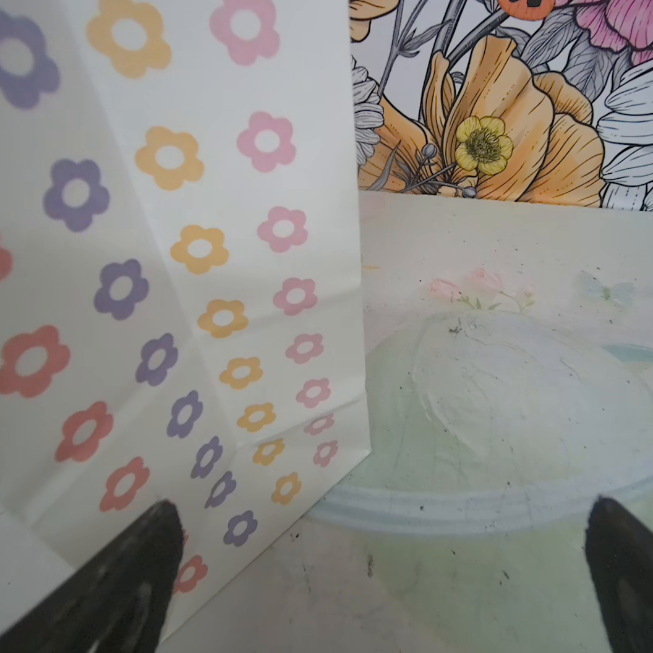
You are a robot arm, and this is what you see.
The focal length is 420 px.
<question>What is the lateral distance, with direction, from the gripper tips to the paper bag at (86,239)? No need to be exact. Answer in a sentence.</question>
<answer>The left/right gap between the gripper fingers and the paper bag measures 0.06 m left.</answer>
<question>Suppose you drive the end effector forward by 0.01 m. Would you still come up short of the paper bag?</question>
<answer>Yep.</answer>
